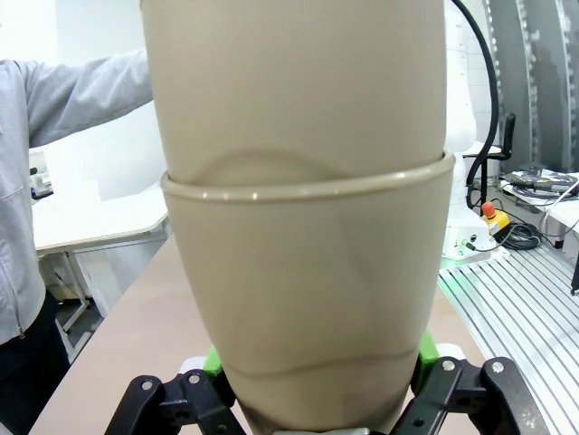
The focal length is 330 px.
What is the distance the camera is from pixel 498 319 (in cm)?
56.5

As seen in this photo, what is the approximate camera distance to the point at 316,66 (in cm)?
5.0

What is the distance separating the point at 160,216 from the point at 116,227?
0.580 feet

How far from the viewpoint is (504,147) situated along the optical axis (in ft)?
7.336

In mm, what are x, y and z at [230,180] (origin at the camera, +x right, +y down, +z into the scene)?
(-12, -8, 61)

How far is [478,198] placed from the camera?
2798 millimetres

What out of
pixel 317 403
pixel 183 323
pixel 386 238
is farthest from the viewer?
pixel 183 323

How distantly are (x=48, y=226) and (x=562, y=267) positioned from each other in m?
1.873

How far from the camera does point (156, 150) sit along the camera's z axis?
273.1 centimetres

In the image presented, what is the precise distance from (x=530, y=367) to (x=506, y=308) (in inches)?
7.03

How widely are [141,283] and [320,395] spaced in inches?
26.45

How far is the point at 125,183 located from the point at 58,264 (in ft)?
2.826

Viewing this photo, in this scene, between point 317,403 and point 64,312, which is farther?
point 64,312

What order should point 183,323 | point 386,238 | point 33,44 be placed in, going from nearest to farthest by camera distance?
point 386,238 → point 183,323 → point 33,44

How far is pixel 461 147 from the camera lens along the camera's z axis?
67.4cm

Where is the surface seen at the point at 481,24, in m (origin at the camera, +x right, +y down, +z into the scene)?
(2.423, -2.537, 3.109)

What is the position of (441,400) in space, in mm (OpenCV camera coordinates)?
(41, 48, 75)

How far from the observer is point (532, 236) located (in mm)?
810

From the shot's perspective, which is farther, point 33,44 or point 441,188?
point 33,44

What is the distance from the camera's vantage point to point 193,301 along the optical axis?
567 mm

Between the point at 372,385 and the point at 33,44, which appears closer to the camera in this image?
the point at 372,385

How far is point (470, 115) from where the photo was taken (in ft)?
2.119
